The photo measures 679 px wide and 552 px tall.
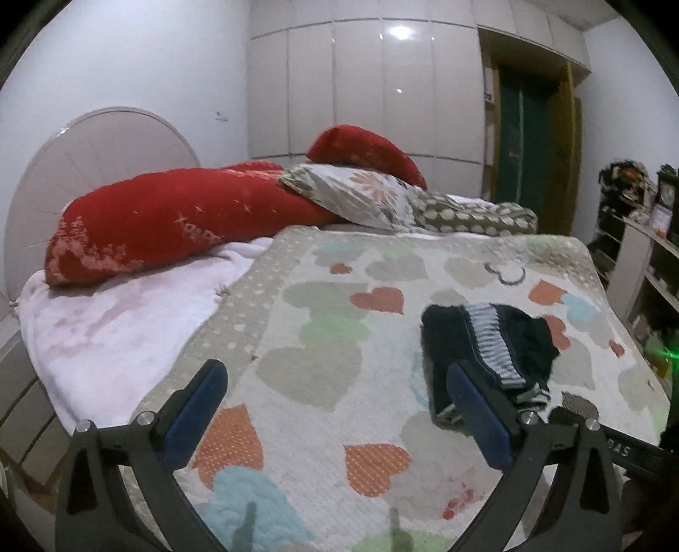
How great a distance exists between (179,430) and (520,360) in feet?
0.980

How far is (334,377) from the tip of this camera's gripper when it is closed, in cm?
17.1

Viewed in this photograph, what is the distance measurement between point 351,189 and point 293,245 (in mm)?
247

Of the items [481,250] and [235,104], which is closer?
[481,250]

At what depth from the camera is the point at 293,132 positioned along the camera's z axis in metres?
1.998

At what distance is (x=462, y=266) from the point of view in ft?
1.683

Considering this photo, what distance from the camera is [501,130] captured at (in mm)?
2163

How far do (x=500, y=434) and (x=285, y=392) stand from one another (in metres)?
0.243

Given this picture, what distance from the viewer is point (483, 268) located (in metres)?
0.508

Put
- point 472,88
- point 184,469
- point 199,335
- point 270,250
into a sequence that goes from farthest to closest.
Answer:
point 472,88, point 270,250, point 199,335, point 184,469

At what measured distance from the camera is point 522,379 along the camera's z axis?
0.662 feet

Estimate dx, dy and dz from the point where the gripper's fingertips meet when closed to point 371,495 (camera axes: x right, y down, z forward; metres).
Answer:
(0.029, 0.138, 0.032)

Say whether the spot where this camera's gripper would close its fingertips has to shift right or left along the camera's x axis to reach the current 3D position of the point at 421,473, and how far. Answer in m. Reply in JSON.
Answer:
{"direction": "right", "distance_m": 0.074}

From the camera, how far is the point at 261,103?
1.890m

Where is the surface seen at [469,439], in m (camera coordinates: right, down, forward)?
(0.129, 0.151, 0.199)

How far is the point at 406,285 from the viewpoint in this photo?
1.532ft

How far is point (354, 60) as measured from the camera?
5.113 ft

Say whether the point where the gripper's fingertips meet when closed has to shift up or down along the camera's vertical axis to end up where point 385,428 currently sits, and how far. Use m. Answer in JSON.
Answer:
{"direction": "down", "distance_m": 0.104}

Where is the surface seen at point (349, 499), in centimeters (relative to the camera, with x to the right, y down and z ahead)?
(1.0, 17.5, 16.0)

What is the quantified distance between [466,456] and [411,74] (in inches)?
92.10

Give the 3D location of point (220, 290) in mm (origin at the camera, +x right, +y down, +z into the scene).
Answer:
(-203, 9, 425)

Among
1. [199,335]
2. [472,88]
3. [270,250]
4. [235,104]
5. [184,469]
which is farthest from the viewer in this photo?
[235,104]

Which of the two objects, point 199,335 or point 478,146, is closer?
point 199,335

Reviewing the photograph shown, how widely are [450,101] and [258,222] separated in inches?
76.56

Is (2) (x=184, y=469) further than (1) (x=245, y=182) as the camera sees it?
No

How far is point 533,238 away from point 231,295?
2.320 ft

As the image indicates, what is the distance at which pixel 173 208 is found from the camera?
53.0 cm
